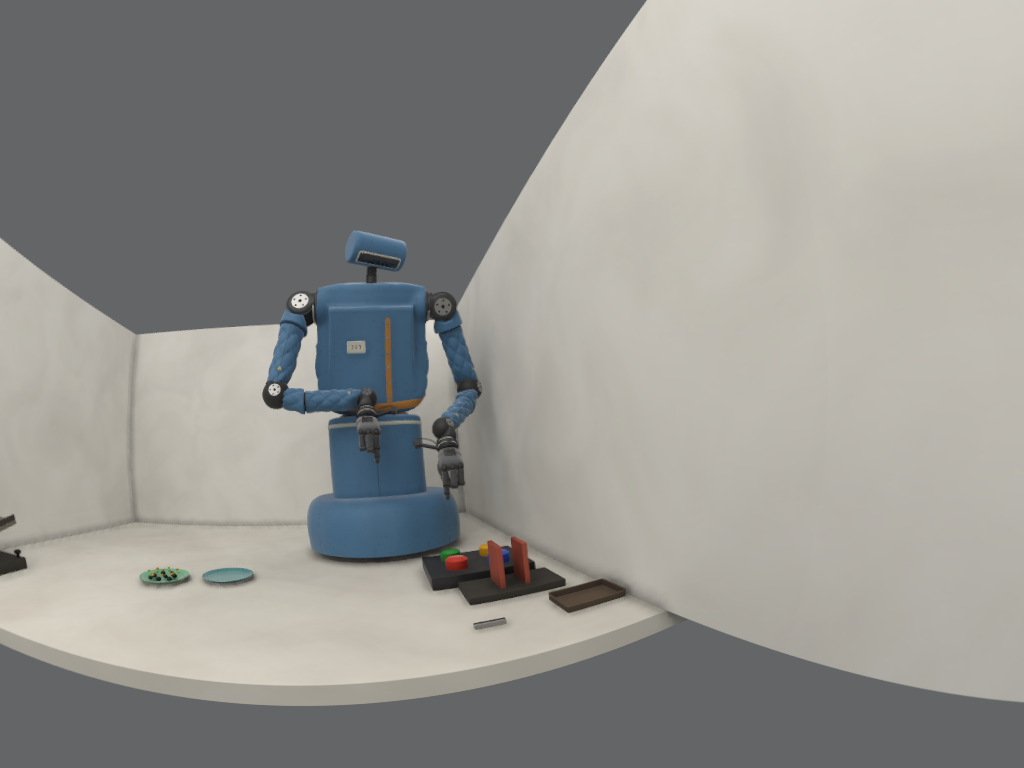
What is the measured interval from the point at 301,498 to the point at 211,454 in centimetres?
57.6

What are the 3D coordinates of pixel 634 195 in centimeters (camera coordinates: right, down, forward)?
(22.1, -34.0, 64.8)

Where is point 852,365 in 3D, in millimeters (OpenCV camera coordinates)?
(352, -19, 311)

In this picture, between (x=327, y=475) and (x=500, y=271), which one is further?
(x=327, y=475)

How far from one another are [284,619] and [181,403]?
5.877ft

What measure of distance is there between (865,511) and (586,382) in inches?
24.47

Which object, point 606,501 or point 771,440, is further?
point 606,501

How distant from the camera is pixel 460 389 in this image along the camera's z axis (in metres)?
1.46

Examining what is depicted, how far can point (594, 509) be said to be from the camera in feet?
2.75

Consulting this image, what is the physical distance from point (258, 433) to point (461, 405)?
1305 millimetres

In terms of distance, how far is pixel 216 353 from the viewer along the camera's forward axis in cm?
182.7

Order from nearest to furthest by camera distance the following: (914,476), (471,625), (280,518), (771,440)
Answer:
(914,476)
(771,440)
(471,625)
(280,518)

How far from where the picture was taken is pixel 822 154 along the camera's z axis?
0.30 metres

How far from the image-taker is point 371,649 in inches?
21.11

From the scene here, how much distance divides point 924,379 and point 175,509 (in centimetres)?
270.0

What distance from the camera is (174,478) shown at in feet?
5.32

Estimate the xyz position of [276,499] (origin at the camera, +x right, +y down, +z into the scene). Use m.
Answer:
(-1.242, 0.609, 1.812)

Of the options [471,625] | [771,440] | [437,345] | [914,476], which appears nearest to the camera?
[914,476]

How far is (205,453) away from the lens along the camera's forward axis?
1.72 m

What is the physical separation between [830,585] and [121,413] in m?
2.79

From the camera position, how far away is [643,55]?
54.5cm

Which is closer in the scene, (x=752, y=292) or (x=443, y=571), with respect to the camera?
(x=752, y=292)

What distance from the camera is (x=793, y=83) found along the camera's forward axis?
303 mm
